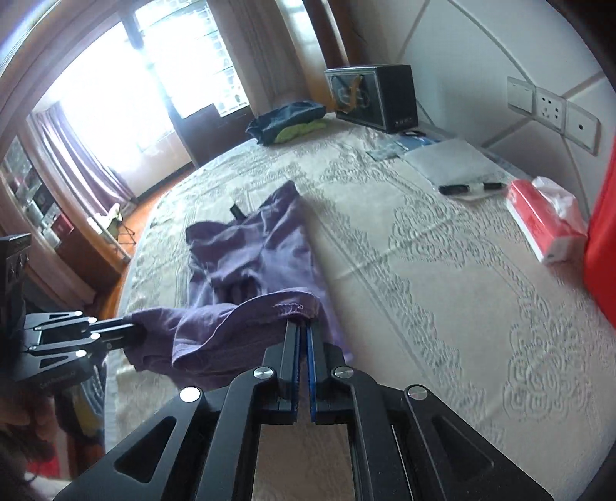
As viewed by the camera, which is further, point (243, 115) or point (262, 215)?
point (243, 115)

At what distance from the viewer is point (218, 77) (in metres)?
1.360

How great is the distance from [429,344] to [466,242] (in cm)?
14.7

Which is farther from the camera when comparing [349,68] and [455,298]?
[349,68]

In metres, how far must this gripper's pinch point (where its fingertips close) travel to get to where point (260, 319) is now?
0.035

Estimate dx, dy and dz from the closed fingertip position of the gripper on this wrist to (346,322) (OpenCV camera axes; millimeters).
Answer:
(43, 26, 109)

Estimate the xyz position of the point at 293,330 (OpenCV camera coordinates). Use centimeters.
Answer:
(-0.5, 3.5, 11.9)

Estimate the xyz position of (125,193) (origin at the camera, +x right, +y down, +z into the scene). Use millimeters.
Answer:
(-2688, -1034, 2732)

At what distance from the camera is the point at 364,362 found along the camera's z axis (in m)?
0.204

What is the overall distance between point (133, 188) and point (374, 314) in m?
3.854

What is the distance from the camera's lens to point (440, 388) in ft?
0.535

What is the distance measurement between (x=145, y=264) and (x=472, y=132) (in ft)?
3.051

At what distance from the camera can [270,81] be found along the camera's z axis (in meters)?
1.211

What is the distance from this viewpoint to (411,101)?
17.91 inches

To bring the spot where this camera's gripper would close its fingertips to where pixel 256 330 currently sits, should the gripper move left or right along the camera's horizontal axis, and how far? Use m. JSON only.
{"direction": "left", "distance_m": 0.032}

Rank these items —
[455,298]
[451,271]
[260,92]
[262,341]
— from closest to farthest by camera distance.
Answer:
[262,341]
[455,298]
[451,271]
[260,92]

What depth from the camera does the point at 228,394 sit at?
6.6 centimetres

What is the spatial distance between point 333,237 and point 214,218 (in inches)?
10.86

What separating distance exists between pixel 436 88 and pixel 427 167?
436 mm

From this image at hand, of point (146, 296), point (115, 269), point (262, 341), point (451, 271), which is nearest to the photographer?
point (262, 341)

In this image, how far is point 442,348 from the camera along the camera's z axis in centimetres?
18.6

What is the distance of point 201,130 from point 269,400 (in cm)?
178.3

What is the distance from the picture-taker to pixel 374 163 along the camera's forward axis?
16.94 inches

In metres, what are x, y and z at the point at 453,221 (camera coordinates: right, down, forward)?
(0.207, -0.056, 0.277)

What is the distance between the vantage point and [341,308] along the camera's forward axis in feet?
0.823

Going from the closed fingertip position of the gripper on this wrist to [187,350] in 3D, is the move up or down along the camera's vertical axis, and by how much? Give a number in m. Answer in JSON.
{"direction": "down", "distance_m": 0.026}
